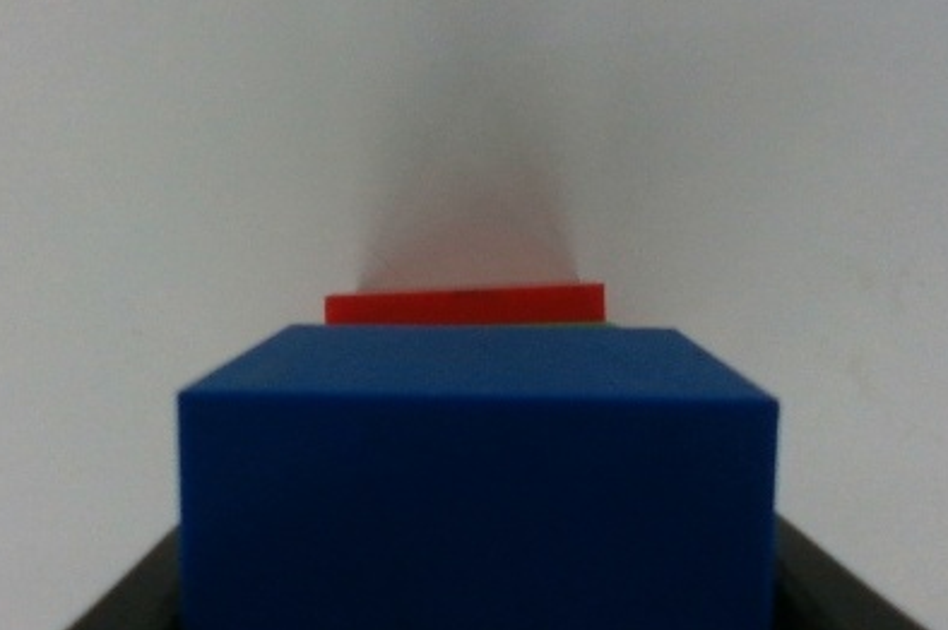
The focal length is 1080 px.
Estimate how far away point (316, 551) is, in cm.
9.9
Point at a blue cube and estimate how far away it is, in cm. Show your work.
Pixel: (477, 494)
Edge pixels: (181, 549), (771, 549)
Apparent span = 771 - 181 = 590 px
True span ≈ 5.4 cm
Depth = focal length * true span / apparent span = 1080 * 5.4 / 590 = 9.9 cm
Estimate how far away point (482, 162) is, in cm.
23.0
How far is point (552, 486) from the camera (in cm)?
9.9
